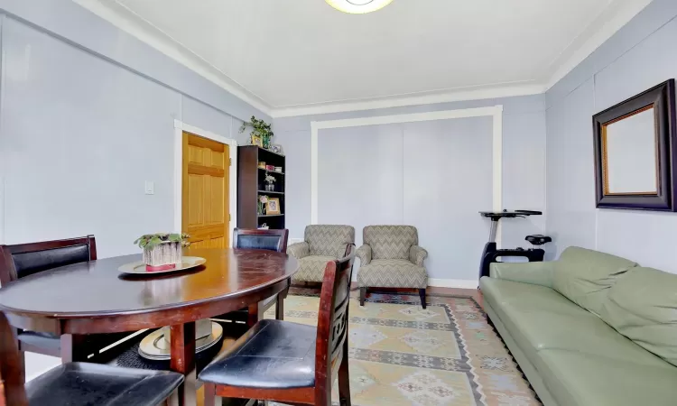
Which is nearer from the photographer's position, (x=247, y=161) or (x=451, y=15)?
(x=451, y=15)

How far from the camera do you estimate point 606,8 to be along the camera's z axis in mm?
2227

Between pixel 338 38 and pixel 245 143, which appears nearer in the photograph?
pixel 338 38

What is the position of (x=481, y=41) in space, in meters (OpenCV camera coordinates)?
(1.31, -1.49, 2.68)

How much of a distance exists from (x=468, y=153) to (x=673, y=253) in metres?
2.35

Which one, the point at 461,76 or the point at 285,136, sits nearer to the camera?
the point at 461,76

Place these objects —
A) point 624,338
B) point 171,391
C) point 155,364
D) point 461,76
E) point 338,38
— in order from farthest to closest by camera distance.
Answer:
point 461,76
point 338,38
point 624,338
point 155,364
point 171,391

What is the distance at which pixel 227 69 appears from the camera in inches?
128

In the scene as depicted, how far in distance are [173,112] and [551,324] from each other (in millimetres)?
3528

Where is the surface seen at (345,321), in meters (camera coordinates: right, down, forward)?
(0.03, 0.55, 1.36)

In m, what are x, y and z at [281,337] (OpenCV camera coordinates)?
(-0.25, 0.59, 1.28)

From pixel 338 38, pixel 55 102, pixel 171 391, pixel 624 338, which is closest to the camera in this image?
pixel 171 391

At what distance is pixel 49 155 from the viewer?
195 cm

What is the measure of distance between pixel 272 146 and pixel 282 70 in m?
1.42

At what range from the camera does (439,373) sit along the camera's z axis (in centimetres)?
194

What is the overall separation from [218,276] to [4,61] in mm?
1922

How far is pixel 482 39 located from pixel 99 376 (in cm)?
341

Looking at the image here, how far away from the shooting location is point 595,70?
2.58 m

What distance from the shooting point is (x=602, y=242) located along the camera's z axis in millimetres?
2457

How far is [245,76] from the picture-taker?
342 centimetres

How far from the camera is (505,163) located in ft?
12.4

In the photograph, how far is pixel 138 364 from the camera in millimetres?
1277

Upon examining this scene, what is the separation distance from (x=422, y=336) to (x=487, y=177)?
7.75ft
